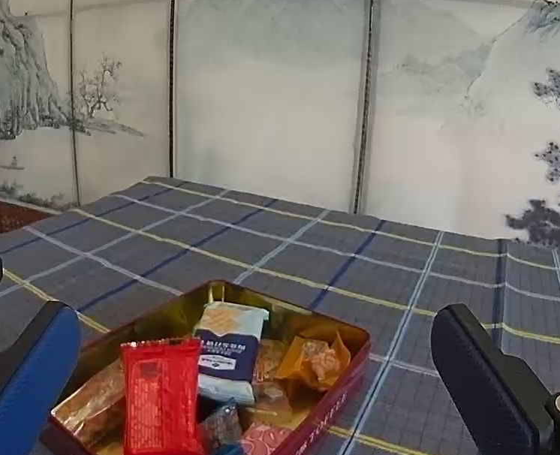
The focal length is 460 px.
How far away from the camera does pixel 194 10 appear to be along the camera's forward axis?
100.4 cm

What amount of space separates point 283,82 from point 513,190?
1.756 ft

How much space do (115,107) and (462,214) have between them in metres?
0.973

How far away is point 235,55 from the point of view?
0.997m

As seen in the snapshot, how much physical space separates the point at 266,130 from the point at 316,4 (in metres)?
0.301

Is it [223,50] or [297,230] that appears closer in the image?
[297,230]

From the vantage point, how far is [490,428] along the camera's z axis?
0.276 ft

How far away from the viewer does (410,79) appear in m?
0.849

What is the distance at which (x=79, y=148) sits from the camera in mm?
1400

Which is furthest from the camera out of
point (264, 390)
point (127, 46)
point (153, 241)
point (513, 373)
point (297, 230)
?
point (127, 46)

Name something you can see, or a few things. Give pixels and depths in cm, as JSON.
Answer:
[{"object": "plaid bench", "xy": [552, 344], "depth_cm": 44.3}]

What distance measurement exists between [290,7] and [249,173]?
395 millimetres

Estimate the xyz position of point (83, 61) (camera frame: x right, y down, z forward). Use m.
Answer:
(-0.611, -0.509, 1.278)

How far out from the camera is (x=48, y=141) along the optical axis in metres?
1.460

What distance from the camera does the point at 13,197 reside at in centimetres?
162.8

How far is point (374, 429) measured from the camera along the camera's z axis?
34.3cm

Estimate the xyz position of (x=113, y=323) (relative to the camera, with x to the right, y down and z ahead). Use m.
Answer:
(-0.172, 0.104, 0.455)

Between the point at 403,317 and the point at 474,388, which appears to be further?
the point at 403,317
